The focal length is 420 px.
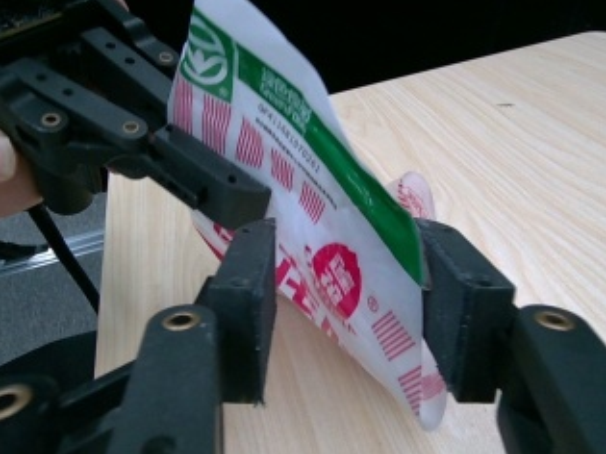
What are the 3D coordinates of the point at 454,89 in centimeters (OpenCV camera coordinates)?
(16.0, -14.5, 43.6)

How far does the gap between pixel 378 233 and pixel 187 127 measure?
0.071 meters

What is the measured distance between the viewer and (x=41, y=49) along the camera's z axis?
0.460 feet

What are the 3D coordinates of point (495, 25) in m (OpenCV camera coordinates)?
(0.620, -0.648, 1.331)

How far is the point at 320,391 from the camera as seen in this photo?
0.212m

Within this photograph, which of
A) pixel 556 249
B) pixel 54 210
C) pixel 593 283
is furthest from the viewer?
pixel 556 249

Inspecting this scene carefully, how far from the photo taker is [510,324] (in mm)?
73

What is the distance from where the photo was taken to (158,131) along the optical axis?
5.02 inches

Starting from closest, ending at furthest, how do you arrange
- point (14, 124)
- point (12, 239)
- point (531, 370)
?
point (531, 370)
point (14, 124)
point (12, 239)

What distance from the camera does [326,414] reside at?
203 millimetres

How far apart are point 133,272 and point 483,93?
371 mm

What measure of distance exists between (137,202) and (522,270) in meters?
0.295

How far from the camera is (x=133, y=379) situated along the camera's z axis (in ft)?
0.182

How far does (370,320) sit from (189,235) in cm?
21.6

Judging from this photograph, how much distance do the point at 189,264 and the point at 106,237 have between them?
3.27 inches

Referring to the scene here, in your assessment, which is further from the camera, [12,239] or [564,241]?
[12,239]

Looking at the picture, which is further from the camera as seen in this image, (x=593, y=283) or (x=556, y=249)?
(x=556, y=249)

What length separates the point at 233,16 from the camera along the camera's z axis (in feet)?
0.345

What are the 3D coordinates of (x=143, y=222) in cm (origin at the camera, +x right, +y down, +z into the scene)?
(-12.7, -0.4, 33.3)

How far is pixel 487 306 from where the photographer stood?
7.2cm

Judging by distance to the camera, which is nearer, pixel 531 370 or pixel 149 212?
pixel 531 370

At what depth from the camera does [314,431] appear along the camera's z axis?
198 millimetres

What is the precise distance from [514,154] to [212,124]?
0.295 m
